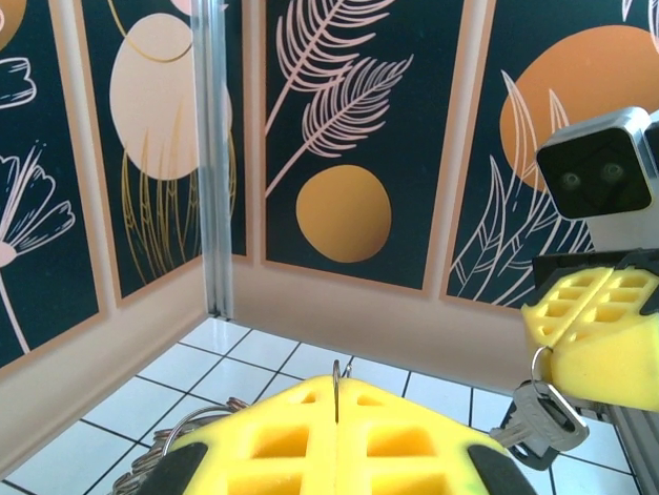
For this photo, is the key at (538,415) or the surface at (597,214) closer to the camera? key at (538,415)
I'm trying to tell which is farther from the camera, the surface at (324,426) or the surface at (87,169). surface at (87,169)
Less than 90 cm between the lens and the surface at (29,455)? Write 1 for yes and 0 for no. 1
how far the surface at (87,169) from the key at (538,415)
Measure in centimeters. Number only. 58.3
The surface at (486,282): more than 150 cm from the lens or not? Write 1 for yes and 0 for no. 0
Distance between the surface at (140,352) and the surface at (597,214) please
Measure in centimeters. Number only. 68.5
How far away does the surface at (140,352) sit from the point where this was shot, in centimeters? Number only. 68.5
